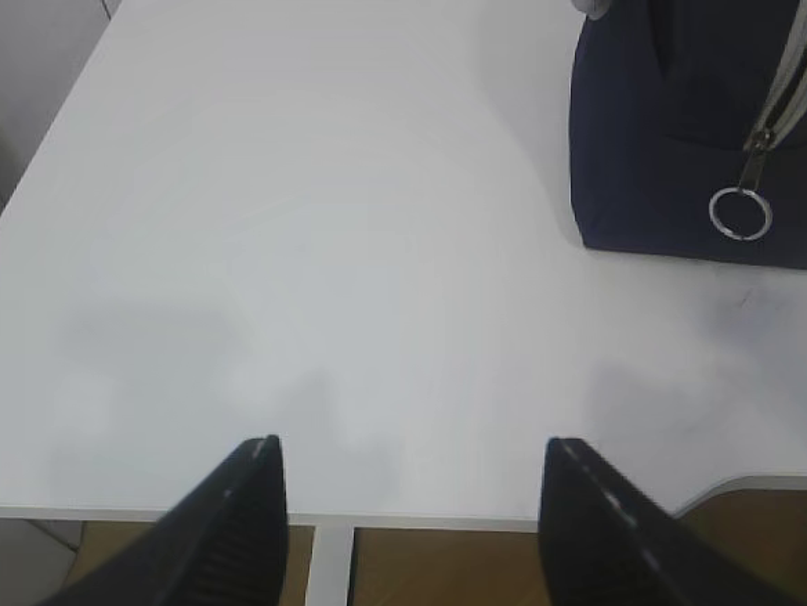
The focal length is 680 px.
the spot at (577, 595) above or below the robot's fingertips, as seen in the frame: Below
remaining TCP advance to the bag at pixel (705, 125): 23.6 centimeters
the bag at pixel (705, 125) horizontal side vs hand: Right
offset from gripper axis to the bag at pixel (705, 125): Right by 14.2 centimeters / up by 3.8 centimeters
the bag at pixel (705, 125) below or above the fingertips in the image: Above
